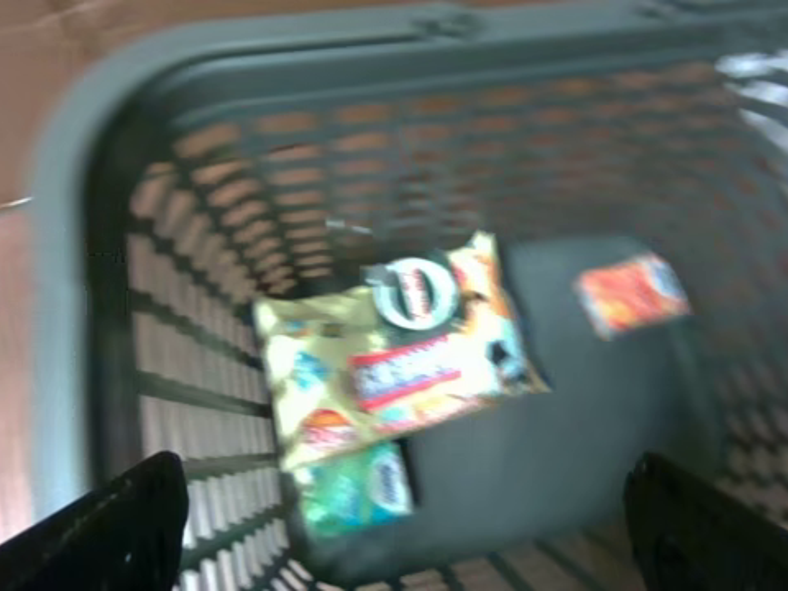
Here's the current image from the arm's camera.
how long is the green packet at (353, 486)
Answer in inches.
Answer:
Roughly 3 inches.
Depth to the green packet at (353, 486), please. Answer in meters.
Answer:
Roughly 0.38 meters.
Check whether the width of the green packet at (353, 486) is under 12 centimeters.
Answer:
Yes.
